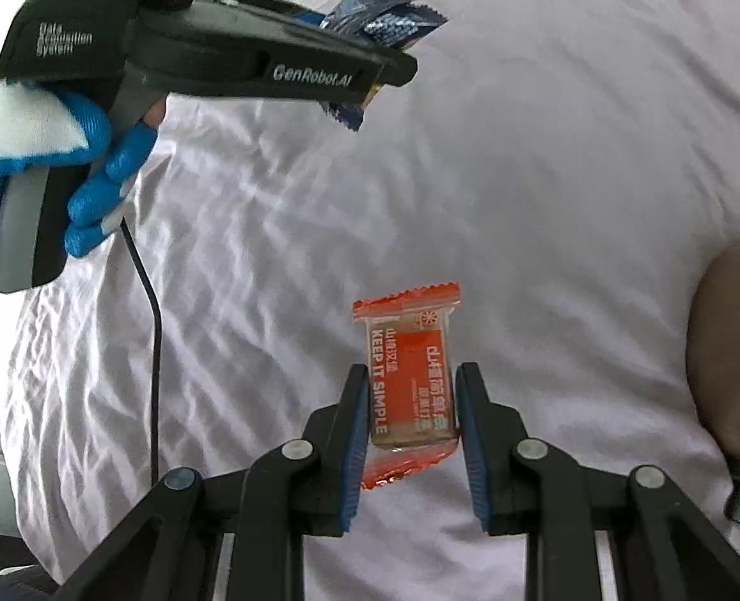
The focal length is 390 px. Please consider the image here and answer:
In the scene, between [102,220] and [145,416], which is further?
[145,416]

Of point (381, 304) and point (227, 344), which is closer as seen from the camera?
point (381, 304)

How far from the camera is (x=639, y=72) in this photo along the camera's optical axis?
187mm

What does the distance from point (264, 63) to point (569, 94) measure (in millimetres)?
202

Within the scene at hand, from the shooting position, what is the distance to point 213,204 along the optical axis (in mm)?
256

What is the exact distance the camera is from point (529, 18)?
0.23m

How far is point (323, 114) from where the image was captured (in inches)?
9.98

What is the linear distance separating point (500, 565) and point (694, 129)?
0.866 ft

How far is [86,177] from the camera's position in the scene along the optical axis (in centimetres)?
11.3

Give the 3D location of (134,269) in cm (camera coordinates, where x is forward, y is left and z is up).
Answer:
(26.2, 18.1, 2.0)

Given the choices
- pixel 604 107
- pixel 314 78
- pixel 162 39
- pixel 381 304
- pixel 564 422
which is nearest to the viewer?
pixel 162 39

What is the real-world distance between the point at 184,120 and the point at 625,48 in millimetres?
380

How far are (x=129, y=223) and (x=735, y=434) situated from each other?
431mm

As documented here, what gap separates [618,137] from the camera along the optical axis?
0.18 meters

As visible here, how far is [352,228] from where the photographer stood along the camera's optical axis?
213 millimetres

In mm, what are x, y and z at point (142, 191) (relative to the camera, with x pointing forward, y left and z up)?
(296, 202, 90)

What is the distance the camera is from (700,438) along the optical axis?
0.416 ft
